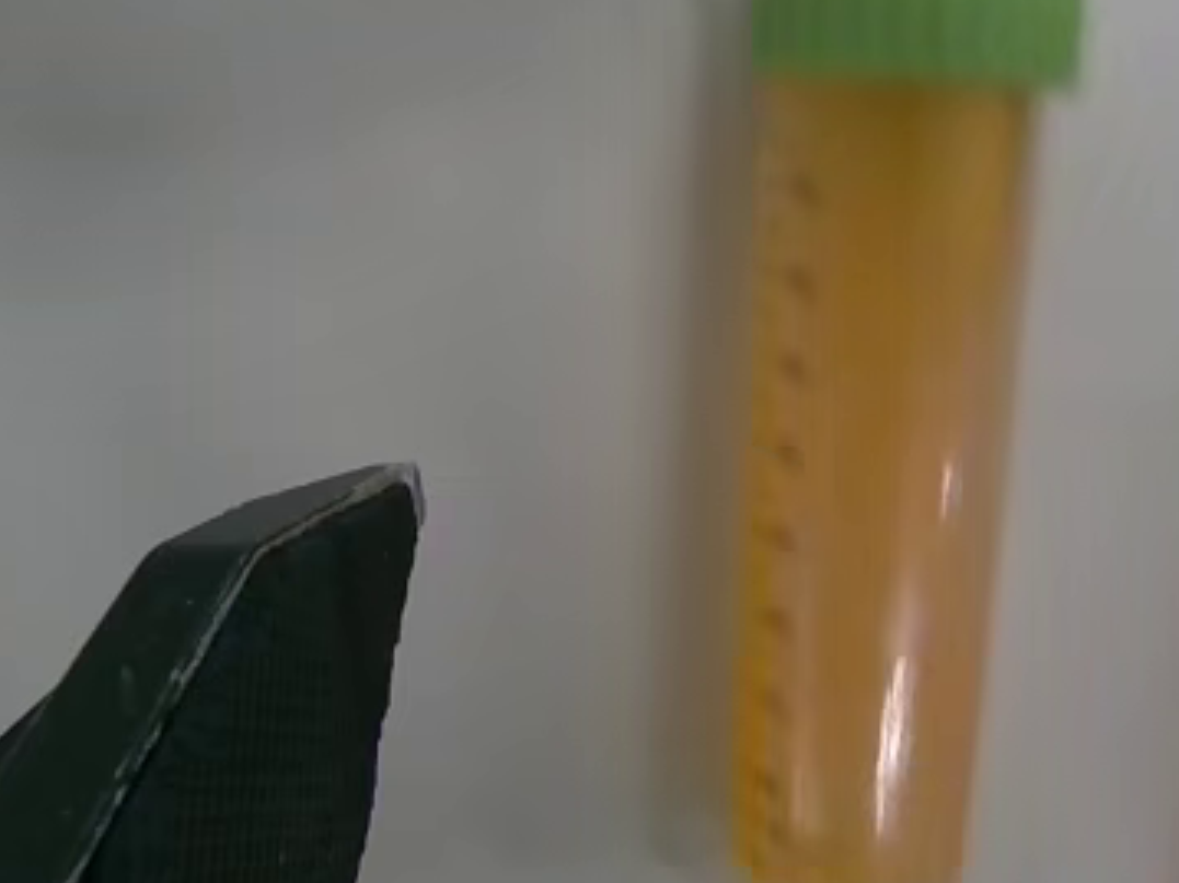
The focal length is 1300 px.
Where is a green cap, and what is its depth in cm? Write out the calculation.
Position in the image: (960, 18)
Opposite edges: (750, 7), (1078, 22)
Apparent size = √((1078 − 750)² + (22 − 7)²) = 328 px
True size ≈ 3.3 cm
Depth = focal length × true size ÷ apparent size = 1300 × 3.3 ÷ 328 = 13.1 cm
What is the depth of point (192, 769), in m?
0.065
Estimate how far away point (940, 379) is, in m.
0.134
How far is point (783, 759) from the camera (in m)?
0.141
